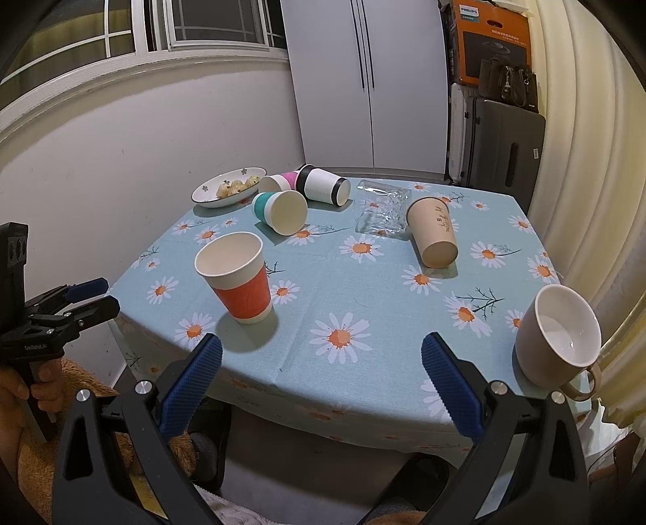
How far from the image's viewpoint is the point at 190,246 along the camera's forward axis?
441 mm

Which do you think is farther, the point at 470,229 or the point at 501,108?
the point at 501,108

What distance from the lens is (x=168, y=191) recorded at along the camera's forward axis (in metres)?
0.75

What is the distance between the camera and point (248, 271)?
0.764 feet

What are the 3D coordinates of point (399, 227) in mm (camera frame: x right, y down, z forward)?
(131, -68, 391)

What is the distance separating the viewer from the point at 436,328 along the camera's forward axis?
24.6cm

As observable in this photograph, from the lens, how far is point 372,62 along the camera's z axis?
108.9cm

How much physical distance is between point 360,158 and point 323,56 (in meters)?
0.77

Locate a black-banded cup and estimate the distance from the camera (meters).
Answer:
(323, 185), 0.445 meters

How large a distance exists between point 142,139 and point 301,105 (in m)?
1.17

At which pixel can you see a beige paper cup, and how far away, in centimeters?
(433,232), 29.1 centimeters

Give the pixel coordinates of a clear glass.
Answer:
(382, 212)

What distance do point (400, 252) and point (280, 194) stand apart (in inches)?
8.07

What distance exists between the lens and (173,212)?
2.606ft

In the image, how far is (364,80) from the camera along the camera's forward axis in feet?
3.90

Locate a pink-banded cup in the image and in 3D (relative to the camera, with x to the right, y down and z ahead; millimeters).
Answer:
(279, 182), at (-77, -164, 445)

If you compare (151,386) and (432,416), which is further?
(432,416)

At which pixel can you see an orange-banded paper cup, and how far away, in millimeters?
(238, 277), 230 millimeters

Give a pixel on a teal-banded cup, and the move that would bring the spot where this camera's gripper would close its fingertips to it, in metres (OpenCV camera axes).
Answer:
(280, 211), offset (-0.065, -0.128, 0.256)

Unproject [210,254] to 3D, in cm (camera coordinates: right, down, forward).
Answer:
(-12.4, -1.7, 26.1)

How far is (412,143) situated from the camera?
137.9 cm

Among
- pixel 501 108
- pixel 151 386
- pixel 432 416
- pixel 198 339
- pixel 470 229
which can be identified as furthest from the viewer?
pixel 501 108

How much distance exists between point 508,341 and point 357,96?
157.9 cm
